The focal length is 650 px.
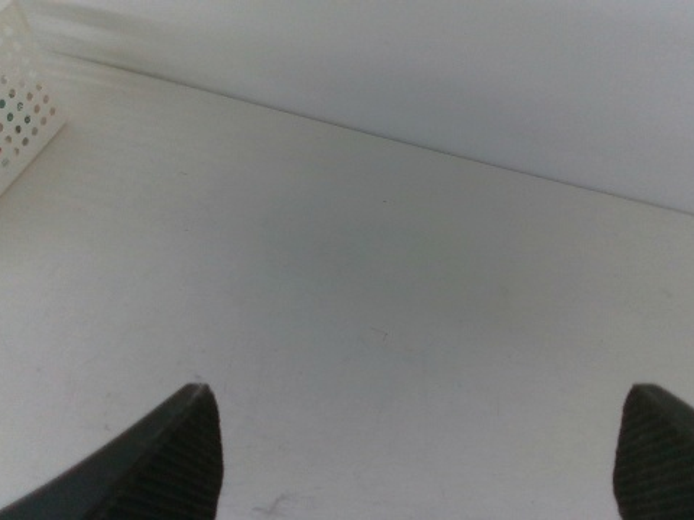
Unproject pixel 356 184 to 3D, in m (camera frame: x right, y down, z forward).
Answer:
(0.009, -0.073, 0.627)

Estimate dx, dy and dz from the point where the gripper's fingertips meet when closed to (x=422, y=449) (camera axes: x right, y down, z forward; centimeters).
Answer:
(4.1, 10.5, 34.9)

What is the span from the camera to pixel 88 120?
0.71 metres

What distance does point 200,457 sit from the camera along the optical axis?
0.11m

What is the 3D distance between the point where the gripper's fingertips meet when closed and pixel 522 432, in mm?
377

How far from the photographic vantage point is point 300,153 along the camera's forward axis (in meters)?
0.66

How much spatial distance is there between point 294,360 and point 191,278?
0.412ft

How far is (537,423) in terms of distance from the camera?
0.47m

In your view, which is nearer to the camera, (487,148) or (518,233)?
(518,233)

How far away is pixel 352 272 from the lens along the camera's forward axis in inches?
22.31

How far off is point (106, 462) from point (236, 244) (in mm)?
511

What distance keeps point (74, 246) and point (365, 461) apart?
1.094ft

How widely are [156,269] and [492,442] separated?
1.051ft

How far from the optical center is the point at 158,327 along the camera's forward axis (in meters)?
0.55

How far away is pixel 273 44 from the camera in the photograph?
636 mm

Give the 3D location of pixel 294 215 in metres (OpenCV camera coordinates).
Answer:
(-0.049, -0.041, 0.611)

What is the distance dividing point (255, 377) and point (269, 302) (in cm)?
6.9

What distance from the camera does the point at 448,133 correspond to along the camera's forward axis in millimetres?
626

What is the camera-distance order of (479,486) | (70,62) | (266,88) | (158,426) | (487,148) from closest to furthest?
(158,426), (479,486), (487,148), (266,88), (70,62)

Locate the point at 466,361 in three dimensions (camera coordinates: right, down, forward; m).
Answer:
(0.093, 0.079, 0.504)

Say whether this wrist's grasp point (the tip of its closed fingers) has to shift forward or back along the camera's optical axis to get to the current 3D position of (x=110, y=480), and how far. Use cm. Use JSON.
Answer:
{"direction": "back", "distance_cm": 3.3}

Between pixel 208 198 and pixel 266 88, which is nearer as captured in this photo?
pixel 208 198

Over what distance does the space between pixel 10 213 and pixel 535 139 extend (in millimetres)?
496

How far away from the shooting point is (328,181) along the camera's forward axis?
633 mm

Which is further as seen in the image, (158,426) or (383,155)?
(383,155)

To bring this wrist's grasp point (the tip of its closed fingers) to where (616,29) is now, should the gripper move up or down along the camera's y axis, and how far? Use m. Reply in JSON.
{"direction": "up", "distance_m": 0.200}

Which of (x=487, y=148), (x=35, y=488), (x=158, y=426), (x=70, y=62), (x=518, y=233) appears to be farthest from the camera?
(x=70, y=62)
